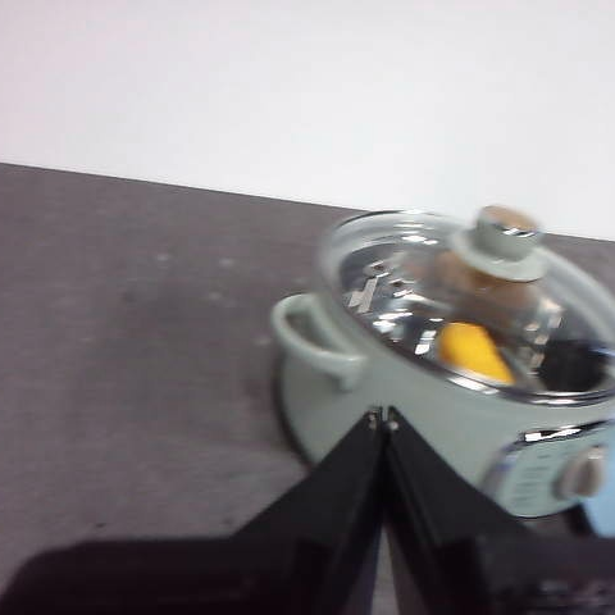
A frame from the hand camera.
<question>How far does the knob located at (582, 477) sit to either side of the jaws in centimetres? Number only. Positive means right.</question>
<answer>+12.1</answer>
<question>Forward gap along the approach axis between gripper tips and the knob located at (582, 477) in centimetres? Number only.</question>
<answer>18.0</answer>
<question>up or down in the cam view to aim at the knob located at (582, 477)</question>
<answer>down</answer>
